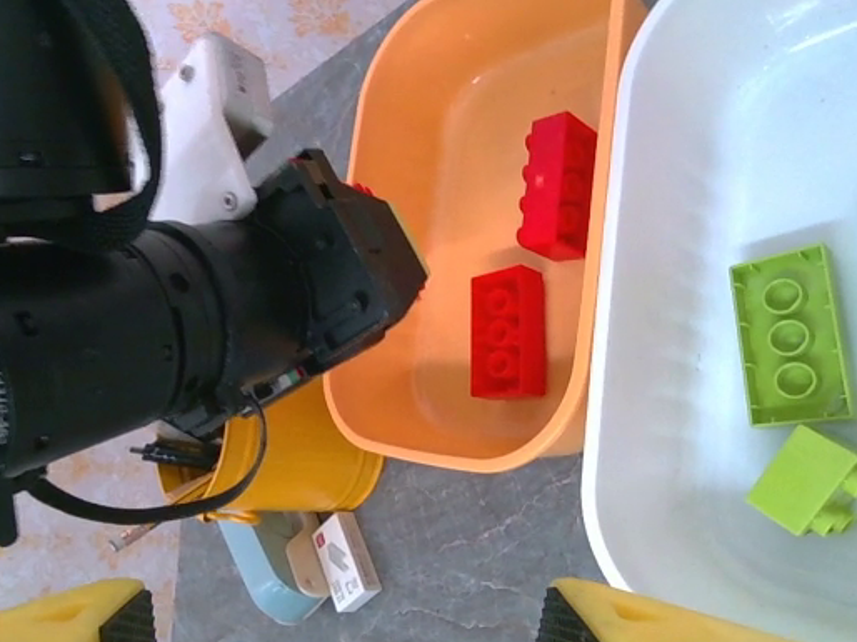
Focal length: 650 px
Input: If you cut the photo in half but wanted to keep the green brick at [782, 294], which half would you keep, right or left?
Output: Right.
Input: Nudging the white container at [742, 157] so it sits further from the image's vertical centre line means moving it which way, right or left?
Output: Right.
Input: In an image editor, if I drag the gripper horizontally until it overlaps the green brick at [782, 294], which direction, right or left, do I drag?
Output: Right.
